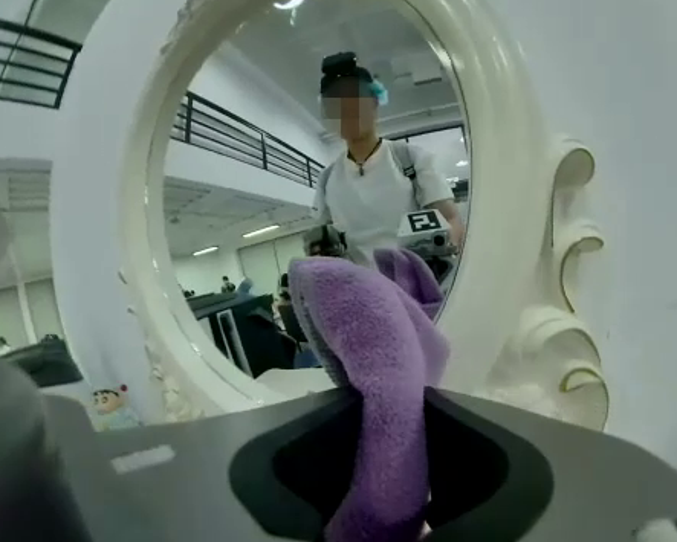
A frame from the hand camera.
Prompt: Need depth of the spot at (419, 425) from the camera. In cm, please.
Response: Somewhere near 8.2 cm.

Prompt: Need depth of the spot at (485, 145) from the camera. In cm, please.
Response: Somewhere near 13.6 cm.

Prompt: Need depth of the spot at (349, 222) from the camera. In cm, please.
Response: Somewhere near 74.2 cm.

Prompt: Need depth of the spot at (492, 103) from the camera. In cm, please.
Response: Somewhere near 12.5 cm.

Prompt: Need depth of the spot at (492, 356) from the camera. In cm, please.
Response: Somewhere near 14.1 cm.

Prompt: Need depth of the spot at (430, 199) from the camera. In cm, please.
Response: Somewhere near 64.3 cm.

